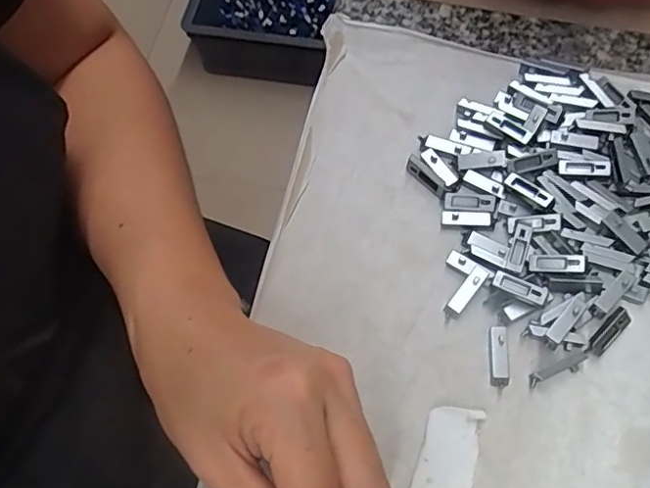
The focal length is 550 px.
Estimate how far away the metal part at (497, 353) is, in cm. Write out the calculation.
Edges: (497, 325), (500, 389)
Actual size ~ 2.8 cm
Size in pixels = sqrt((500 - 497)**2 + (389 - 325)**2) = 64 px
Depth = focal length * actual size / size in pixels = 550 * 2.8 / 64 = 24.1 cm
